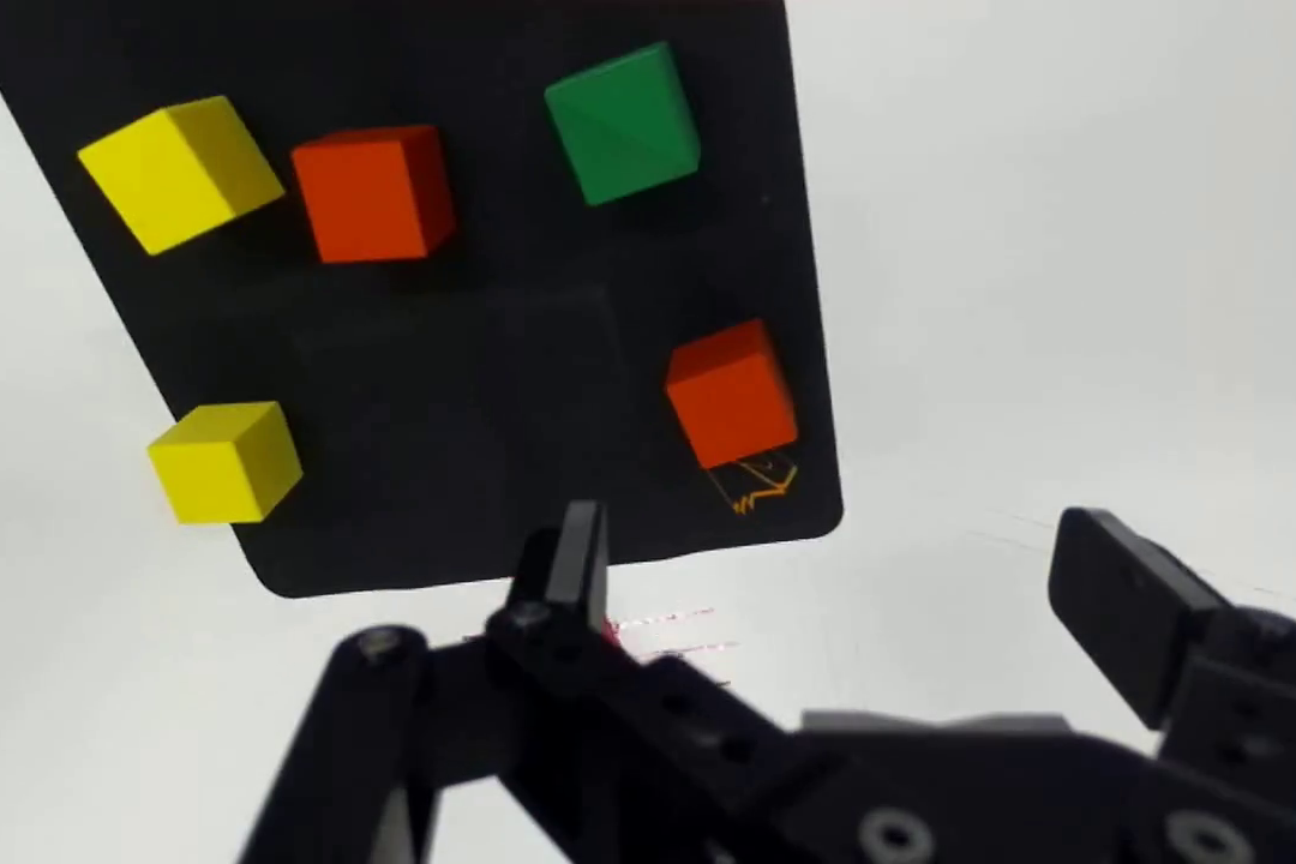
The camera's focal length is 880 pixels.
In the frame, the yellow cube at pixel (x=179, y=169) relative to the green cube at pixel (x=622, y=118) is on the left.
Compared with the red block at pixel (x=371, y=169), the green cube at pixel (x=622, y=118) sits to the right in the photo.
